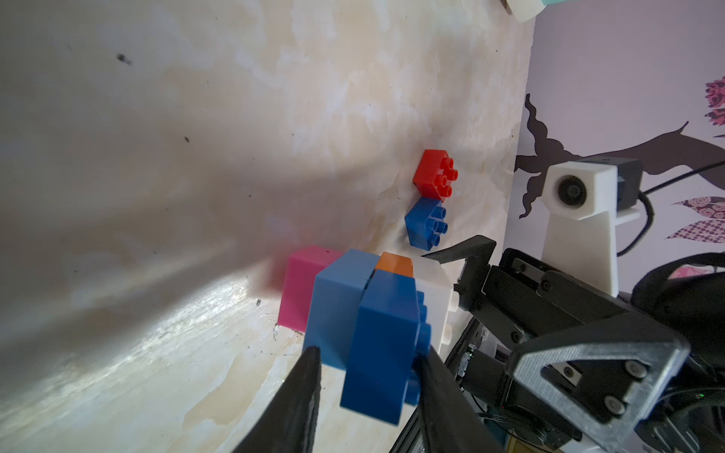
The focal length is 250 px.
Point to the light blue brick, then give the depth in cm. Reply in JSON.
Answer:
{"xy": [333, 313], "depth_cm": 9.3}

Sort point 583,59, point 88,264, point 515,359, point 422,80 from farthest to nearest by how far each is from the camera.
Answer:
point 583,59 → point 422,80 → point 515,359 → point 88,264

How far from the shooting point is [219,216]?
103 millimetres

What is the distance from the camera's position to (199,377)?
10.9 centimetres

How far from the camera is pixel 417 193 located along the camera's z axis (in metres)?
0.224

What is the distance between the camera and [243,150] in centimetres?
10.5

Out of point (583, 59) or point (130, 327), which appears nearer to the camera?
point (130, 327)

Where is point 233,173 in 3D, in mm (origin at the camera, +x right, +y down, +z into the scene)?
(-54, -17, 104)

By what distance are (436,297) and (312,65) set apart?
123 millimetres

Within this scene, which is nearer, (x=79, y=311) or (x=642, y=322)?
(x=79, y=311)

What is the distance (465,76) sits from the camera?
0.841 feet

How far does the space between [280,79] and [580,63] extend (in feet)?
1.938

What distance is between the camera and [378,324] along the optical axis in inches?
3.10

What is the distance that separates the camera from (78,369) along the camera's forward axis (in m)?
0.080

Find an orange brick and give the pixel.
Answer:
(394,266)

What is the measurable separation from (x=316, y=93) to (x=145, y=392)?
137 millimetres

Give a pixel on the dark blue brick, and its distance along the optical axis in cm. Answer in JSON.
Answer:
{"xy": [384, 344], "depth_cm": 7.8}

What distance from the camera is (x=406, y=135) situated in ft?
0.638

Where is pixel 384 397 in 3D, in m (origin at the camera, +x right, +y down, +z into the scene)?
(0.006, 0.052, 0.078)

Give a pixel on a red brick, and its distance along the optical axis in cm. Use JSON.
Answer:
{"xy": [433, 174], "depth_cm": 20.7}

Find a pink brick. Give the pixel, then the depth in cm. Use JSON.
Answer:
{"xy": [302, 286], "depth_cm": 11.8}

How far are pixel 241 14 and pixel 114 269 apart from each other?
0.311 feet
